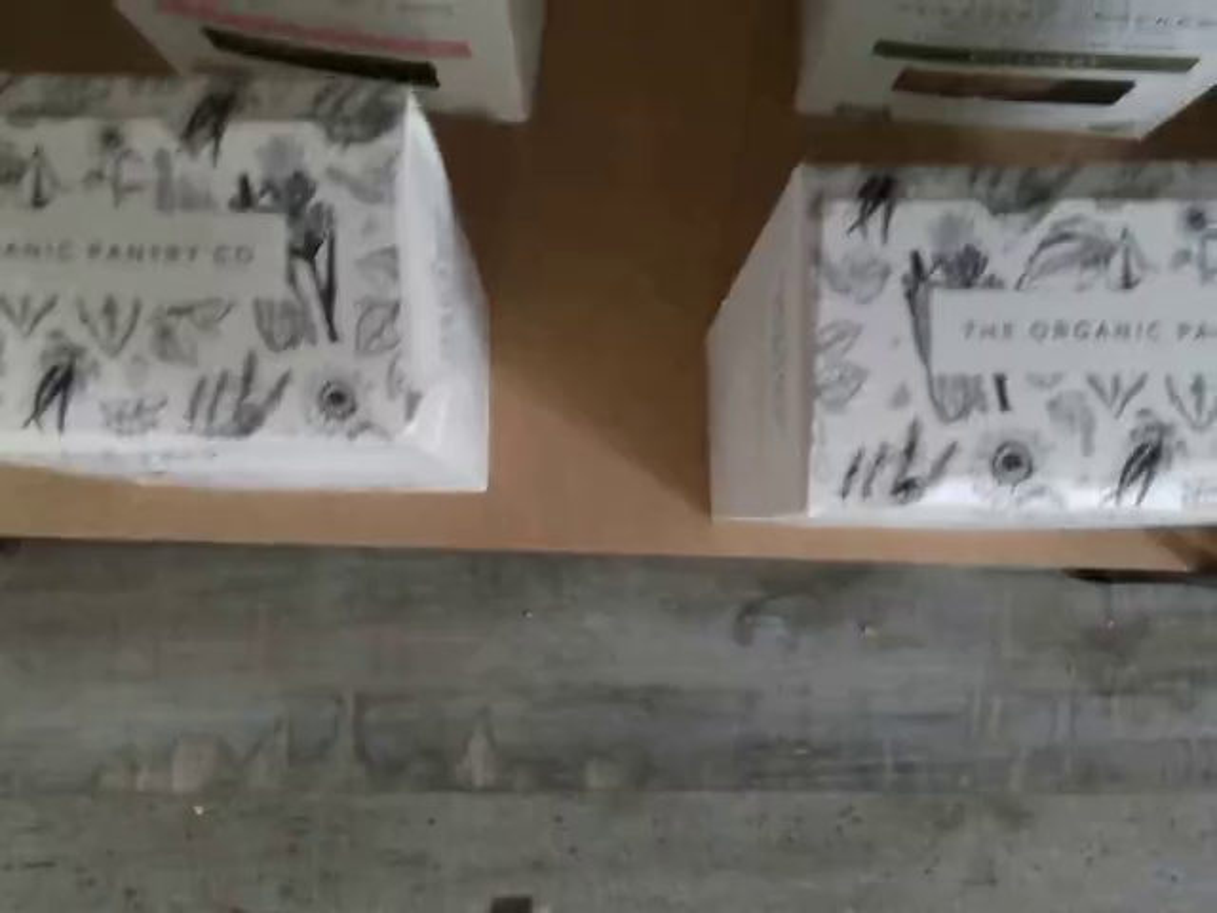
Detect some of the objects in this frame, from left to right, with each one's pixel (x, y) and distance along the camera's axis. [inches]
1. white patterned box: [204, 282], 7.9 in
2. white patterned box: [915, 347], 8.0 in

